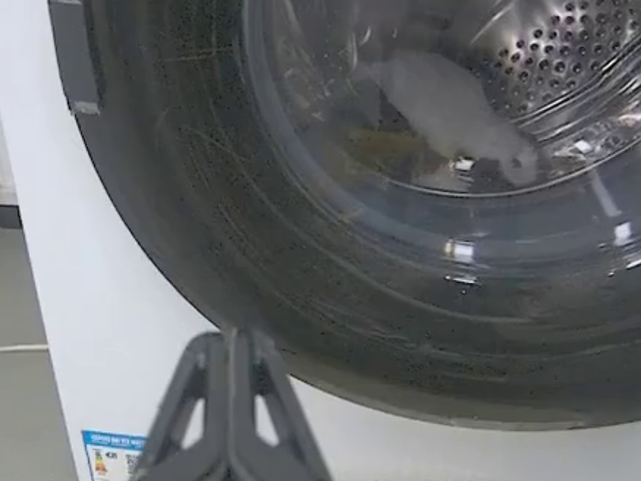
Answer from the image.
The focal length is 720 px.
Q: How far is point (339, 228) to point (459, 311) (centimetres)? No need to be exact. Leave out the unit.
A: 9
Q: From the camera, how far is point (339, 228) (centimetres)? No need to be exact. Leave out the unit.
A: 45
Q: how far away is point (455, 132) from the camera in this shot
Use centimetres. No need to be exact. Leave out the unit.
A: 46
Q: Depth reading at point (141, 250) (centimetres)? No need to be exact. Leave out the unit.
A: 47
